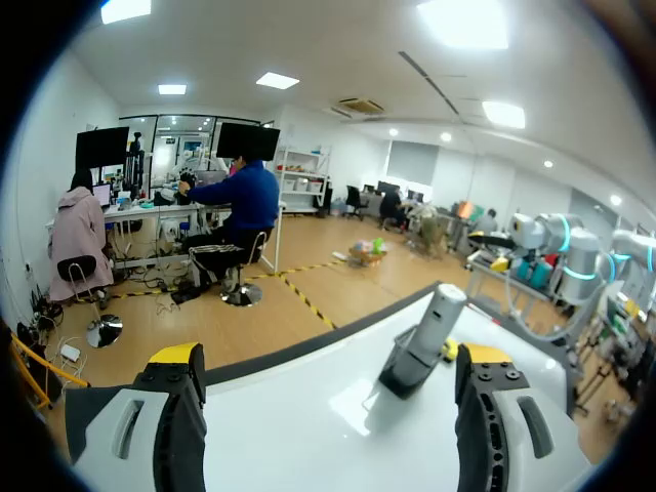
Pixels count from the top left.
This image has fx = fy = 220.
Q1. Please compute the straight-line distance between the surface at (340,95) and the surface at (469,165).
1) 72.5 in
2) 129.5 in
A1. 2) 129.5 in

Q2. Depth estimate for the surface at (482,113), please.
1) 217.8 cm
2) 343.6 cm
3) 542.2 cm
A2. 1) 217.8 cm

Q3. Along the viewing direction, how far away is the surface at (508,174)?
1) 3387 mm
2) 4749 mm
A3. 1) 3387 mm

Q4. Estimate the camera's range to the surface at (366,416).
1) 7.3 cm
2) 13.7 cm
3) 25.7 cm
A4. 3) 25.7 cm

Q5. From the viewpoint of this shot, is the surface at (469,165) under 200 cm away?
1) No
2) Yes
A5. 1) No

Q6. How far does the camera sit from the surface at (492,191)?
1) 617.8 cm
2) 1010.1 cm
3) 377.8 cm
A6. 3) 377.8 cm

